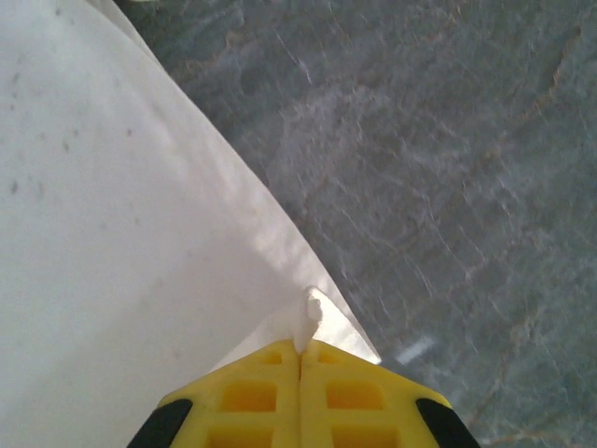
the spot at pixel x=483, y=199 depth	0.182 m
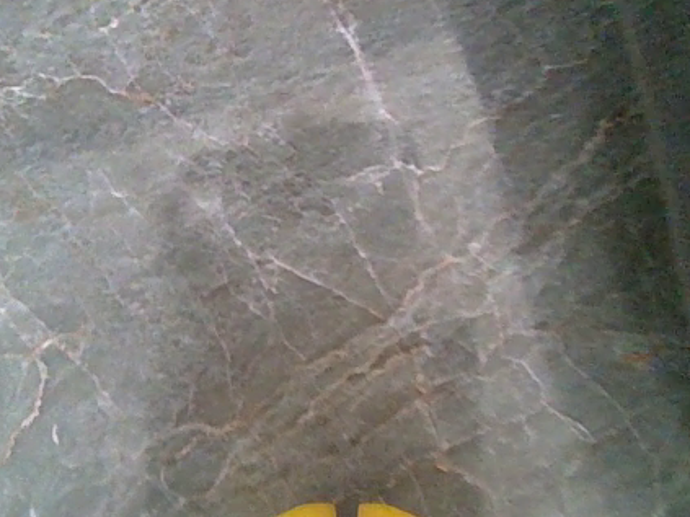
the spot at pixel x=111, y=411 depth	0.097 m
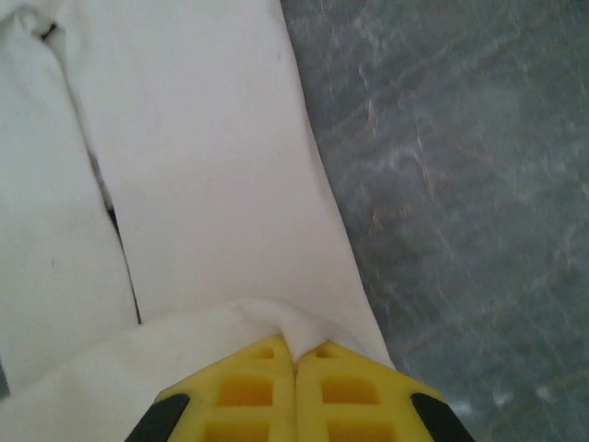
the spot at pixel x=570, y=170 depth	0.171 m
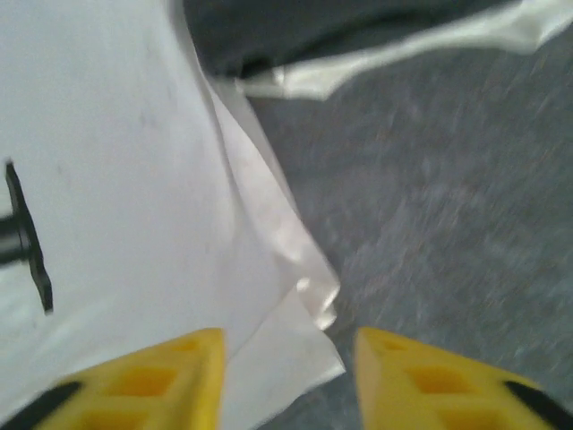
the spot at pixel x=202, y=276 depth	0.239 m
